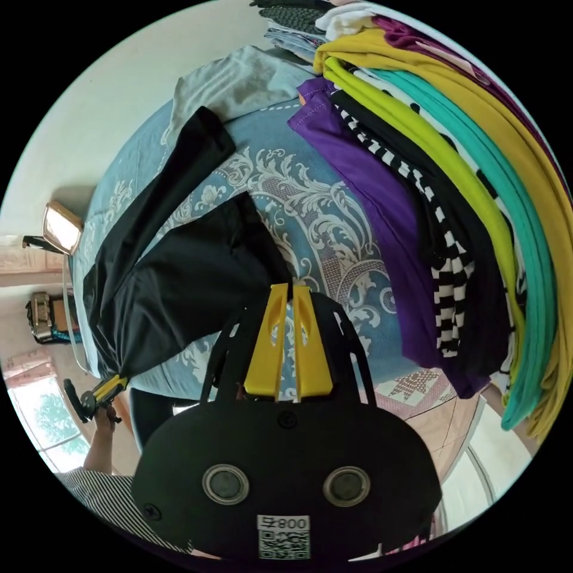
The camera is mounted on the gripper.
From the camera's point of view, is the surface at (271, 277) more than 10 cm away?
Yes
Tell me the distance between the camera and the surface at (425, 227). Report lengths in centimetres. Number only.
10.5
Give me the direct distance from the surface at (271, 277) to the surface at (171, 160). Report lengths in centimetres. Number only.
29.3
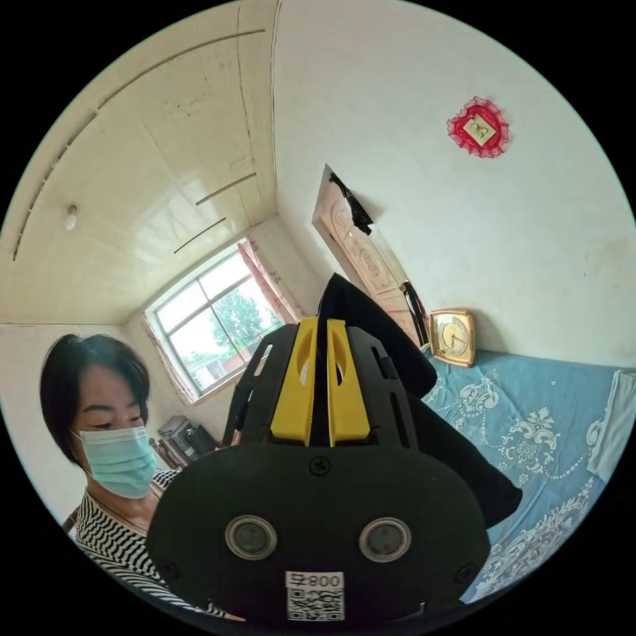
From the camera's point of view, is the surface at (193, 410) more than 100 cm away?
Yes
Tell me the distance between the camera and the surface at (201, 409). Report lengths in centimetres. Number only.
343.3
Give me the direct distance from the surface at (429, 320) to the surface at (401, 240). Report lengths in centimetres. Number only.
62.7
